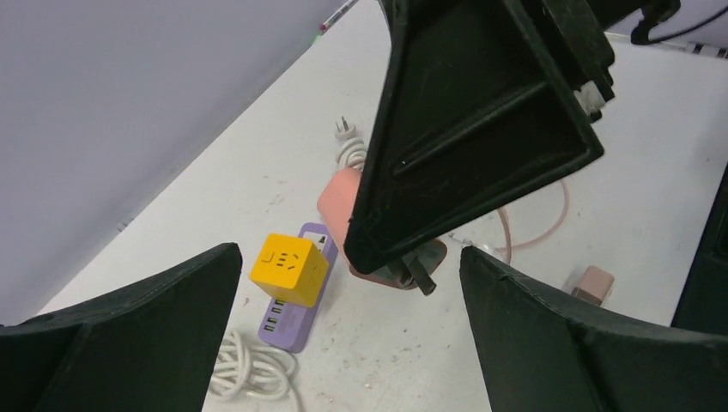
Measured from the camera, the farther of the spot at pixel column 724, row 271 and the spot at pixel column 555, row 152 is the spot at pixel column 724, row 271.
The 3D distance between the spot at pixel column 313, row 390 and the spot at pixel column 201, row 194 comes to 36.8 centimeters.
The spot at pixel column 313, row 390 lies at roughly 41.2 centimeters from the camera.
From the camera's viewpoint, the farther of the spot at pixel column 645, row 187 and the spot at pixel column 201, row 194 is the spot at pixel column 201, row 194.
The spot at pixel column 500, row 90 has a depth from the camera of 10.4 centimeters.
